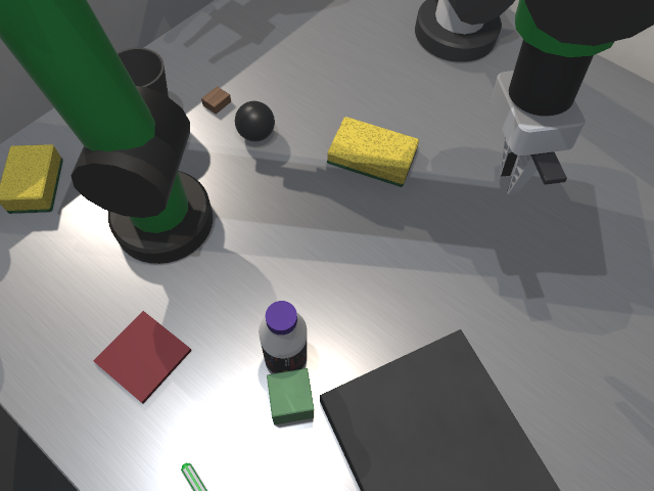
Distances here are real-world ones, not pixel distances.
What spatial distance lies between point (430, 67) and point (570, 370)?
0.512 meters

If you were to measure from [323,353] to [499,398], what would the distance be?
201 mm

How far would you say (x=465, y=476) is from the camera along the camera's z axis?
1.778ft

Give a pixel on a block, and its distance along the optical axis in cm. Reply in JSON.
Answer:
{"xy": [216, 99], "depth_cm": 79.8}

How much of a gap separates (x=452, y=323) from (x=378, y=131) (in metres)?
0.293

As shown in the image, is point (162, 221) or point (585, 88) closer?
point (162, 221)

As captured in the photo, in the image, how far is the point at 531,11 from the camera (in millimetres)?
341

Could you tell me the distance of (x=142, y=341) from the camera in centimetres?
62.3

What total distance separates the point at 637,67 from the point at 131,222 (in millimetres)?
815

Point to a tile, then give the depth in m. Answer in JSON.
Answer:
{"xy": [142, 356], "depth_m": 0.614}

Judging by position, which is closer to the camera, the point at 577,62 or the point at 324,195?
the point at 577,62

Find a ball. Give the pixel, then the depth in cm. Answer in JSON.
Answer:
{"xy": [254, 121], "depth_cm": 73.6}

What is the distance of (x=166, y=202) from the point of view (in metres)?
0.568

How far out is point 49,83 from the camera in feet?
1.484

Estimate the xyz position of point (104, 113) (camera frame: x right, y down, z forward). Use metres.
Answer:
(-0.203, -0.121, 0.488)

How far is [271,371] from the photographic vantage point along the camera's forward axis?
0.604 m

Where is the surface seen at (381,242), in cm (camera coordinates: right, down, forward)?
(7.2, -0.3, 70.6)

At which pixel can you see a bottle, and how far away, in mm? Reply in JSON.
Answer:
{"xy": [283, 338], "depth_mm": 516}

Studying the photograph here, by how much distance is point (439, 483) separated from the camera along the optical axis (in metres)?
0.538

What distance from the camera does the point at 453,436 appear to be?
0.561 metres
